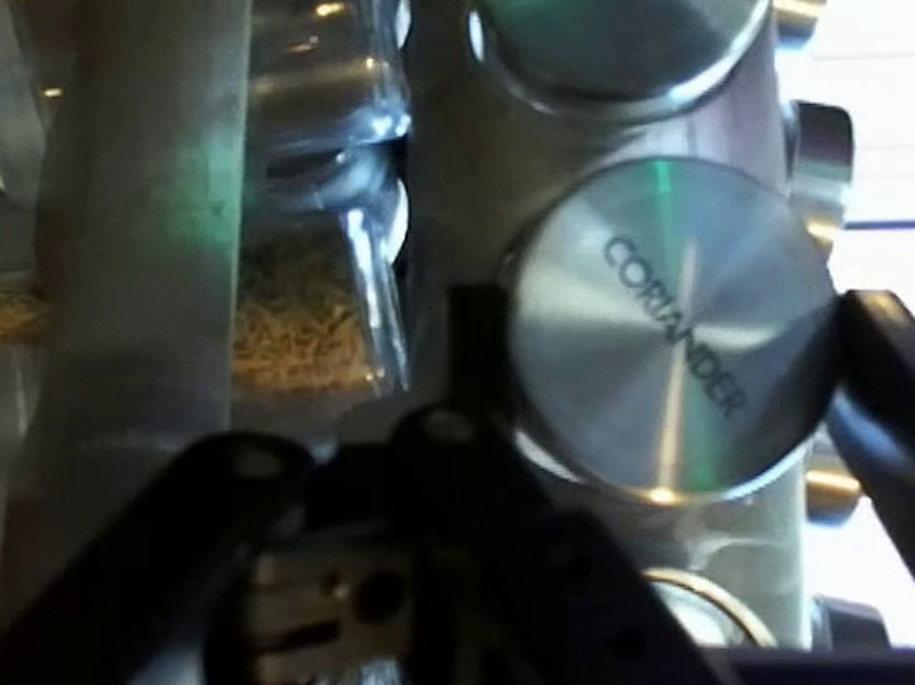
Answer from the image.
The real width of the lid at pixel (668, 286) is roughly 1.5 inches.
